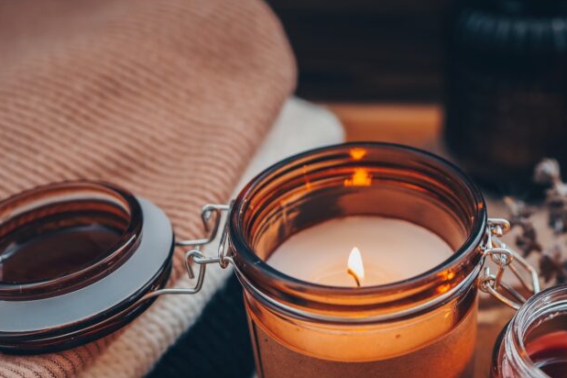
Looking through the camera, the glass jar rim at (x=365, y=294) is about 31.5 cm away.
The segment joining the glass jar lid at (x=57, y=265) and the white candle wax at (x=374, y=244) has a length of 11.6 cm.
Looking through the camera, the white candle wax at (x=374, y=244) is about 39.3 cm away.
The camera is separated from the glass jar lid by 37.9 cm.
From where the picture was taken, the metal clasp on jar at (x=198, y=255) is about 35.4 cm away.
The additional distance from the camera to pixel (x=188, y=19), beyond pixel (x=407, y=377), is 13.1 cm.
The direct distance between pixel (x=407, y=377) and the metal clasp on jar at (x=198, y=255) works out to 8.1 cm.
